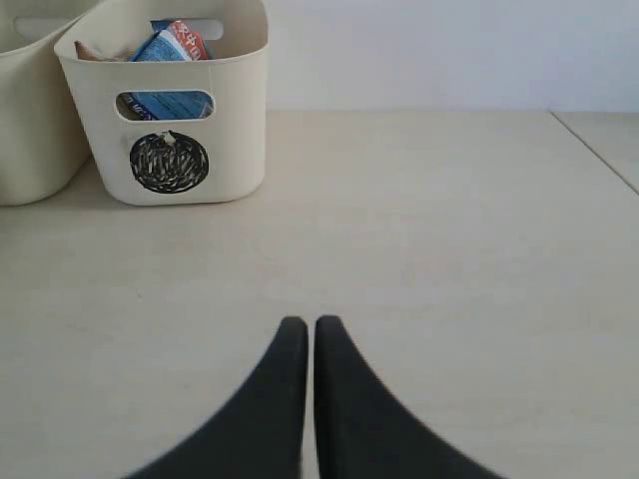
Prompt: Is the camera more than 7 centimetres away from the spot at pixel 314,448?
Response: yes

Prompt: How much deeper does the spot at pixel 593,104 sit in the image than the spot at pixel 144,239? A rough figure will do. Write numbers in words.
Response: twenty-three centimetres

Prompt: Out of the spot at pixel 572,360 and the spot at pixel 497,462, which is closer in?
Response: the spot at pixel 497,462

Prompt: What distance is the spot at pixel 544,109 from the camera at? A rough figure will do. Write numbers in words.
Response: sixty-seven centimetres

Prompt: Could you estimate how far the spot at pixel 187,329 is from the camera? A rough figure will do. Write numbers in words.
Response: thirty-five centimetres

Prompt: distance the spot at pixel 544,109 and the spot at pixel 187,329
A rough figure will do. Write numbers in words.
Response: fifty-six centimetres

